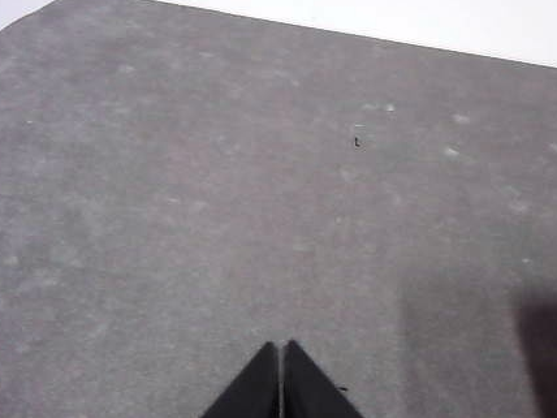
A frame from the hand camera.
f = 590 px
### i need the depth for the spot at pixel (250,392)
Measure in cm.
10.2 cm

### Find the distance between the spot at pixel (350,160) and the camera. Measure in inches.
18.1 in

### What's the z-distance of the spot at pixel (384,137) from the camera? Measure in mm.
502 mm

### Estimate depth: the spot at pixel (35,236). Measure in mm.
336 mm

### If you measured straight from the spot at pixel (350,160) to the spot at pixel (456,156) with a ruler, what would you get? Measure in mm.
95 mm

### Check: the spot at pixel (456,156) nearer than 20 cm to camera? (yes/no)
no

